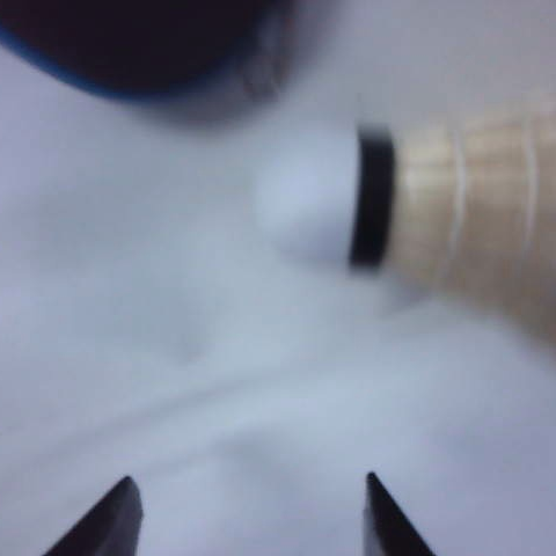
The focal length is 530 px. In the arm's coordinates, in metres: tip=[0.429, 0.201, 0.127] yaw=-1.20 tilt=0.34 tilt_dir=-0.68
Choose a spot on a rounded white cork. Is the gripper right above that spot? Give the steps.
Rounded white cork: at (307, 180)
Where the gripper would land: (226, 371)
Offset right in the image ≈ 0.018 m
Offset up in the image ≈ 0.048 m
Image right, in the arm's axes = (cos(yaw), sin(yaw)) = (cos(-1.20), sin(-1.20)) = (0.362, -0.932)
Image up, in the arm's axes = (-sin(yaw), cos(yaw)) = (0.932, 0.362)
Move = offset right × image right + offset up × image up = 0.018 × (0.362, -0.932) + 0.048 × (0.932, 0.362) = (0.051, 0.001) m
New position = tip + move = (0.429, 0.201) + (0.051, 0.001) = (0.480, 0.202) m
Distance to move = √(0.051² + 0.001²) = 0.051 m
Lined up (within 0.02 m)? 0.051 ≥ 0.02, so no
